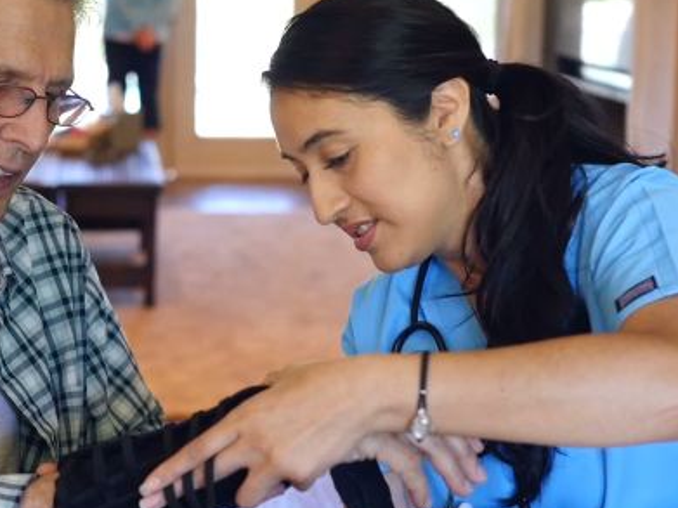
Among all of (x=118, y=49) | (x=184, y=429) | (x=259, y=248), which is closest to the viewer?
(x=184, y=429)

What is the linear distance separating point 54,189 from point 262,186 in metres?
3.26

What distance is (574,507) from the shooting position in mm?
1610

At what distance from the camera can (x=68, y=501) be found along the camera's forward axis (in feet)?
4.64

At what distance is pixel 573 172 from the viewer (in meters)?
1.65

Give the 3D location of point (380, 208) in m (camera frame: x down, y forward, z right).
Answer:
(-0.04, 1.56, 0.04)

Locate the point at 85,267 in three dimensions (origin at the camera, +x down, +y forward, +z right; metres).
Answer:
(0.02, 1.92, -0.30)

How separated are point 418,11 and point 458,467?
1.41 feet

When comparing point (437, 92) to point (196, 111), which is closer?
point (437, 92)

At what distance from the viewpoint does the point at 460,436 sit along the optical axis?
1.35 metres

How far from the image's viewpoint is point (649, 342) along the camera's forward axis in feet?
4.34

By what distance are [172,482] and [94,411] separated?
521 millimetres

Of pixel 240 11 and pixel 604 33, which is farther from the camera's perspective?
pixel 240 11

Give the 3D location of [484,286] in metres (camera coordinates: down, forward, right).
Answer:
(0.03, 1.65, 0.15)

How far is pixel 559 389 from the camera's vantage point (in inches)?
51.0

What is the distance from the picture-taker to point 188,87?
8.90m

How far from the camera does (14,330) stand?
1.79 meters

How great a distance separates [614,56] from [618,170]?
17.6ft

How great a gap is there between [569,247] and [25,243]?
629mm

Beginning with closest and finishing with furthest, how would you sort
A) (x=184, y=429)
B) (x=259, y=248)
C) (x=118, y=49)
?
(x=184, y=429) → (x=259, y=248) → (x=118, y=49)

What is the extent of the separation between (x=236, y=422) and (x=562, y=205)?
17.6 inches

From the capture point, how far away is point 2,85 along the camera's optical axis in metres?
1.63

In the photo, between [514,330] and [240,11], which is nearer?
[514,330]
